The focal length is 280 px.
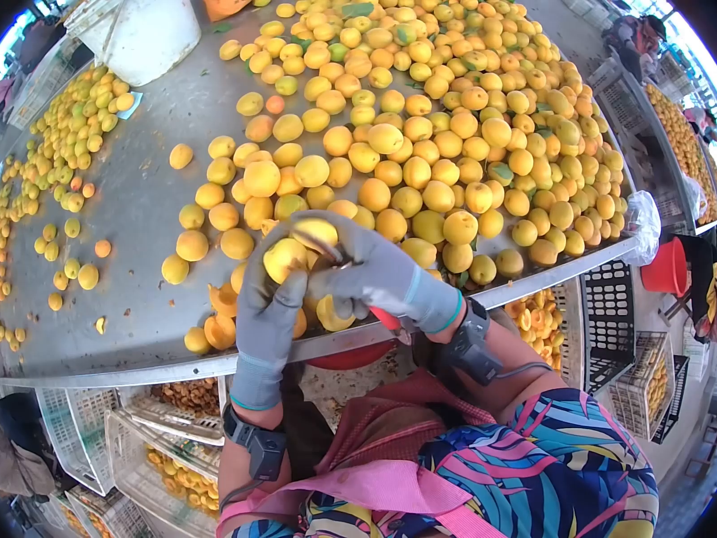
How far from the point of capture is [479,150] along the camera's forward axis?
0.384m

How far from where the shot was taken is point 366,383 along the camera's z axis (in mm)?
756

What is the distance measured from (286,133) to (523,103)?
0.410 m

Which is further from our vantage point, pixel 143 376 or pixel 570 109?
pixel 570 109

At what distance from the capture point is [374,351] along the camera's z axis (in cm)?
51.3

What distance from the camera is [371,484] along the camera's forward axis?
0.201 metres

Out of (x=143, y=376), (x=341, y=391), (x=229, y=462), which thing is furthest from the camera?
(x=341, y=391)

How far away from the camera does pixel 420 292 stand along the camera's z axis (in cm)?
25.1

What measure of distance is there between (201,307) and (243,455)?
0.232 meters

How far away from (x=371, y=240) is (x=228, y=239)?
8.65 inches

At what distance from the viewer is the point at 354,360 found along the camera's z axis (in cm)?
51.7

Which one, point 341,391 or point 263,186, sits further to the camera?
point 341,391

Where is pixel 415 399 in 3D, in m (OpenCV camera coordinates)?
(0.097, 0.218, 0.420)

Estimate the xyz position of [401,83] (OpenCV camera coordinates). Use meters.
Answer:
(0.088, -0.376, 0.463)

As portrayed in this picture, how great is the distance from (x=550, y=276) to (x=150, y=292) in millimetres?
652

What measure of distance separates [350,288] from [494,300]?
22.5 cm

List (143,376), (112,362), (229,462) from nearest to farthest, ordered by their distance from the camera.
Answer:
(229,462) < (143,376) < (112,362)

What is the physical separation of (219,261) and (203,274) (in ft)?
0.113

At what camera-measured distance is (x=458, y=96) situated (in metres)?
0.394

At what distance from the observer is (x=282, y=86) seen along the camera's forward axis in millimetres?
393

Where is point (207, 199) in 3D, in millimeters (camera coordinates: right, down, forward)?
(-224, -105, 359)

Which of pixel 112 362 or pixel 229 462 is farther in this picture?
pixel 112 362

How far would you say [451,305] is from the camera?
258 mm
